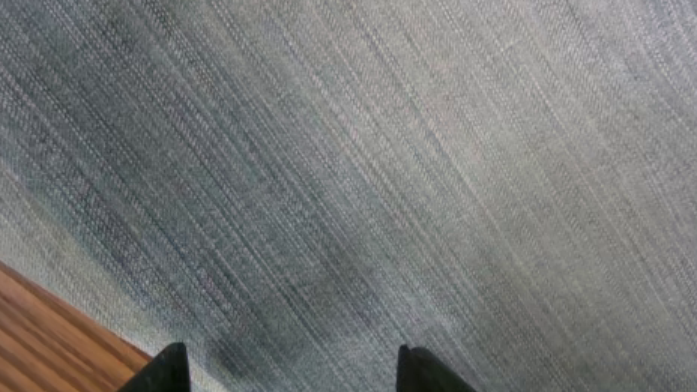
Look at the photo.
Prompt: closer one? point (661, 211) / point (81, 156)
Response: point (81, 156)

Prompt: What's the camera depth reading for point (137, 174)? Measure in inches. A rough figure will do.
Response: 4

Prompt: Is distance camera to point (194, 164) smaller than 3in?
Response: no

Prompt: Need depth of point (694, 119) from the camera. Measure in inches. A rough figure will do.
Response: 5

Prompt: How far is point (694, 119) located from point (194, 164)? Measure in inches. A rough figure will do.
Response: 5

Prompt: What's the as-the-crow-flies distance from point (81, 156) to point (661, 211)? Measure in inches. A rough figure will do.
Response: 5

Prompt: Depth to point (220, 272), please. Measure in inches. A rough figure will do.
Response: 4

